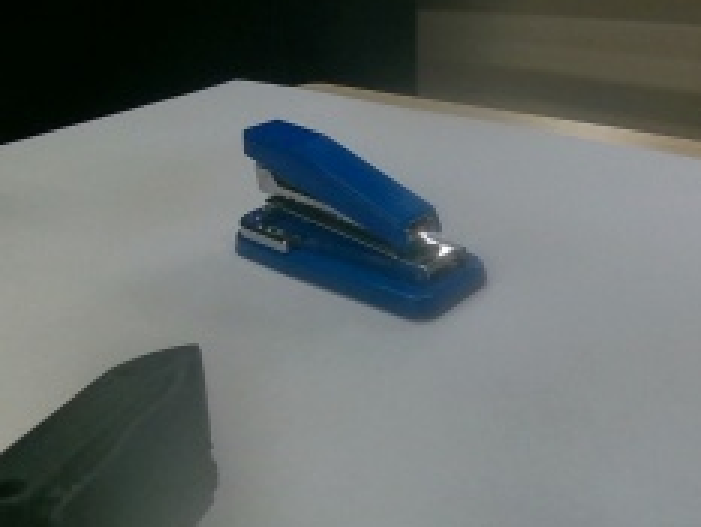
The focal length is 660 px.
* **the blue stapler physical width:** 5.9 centimeters
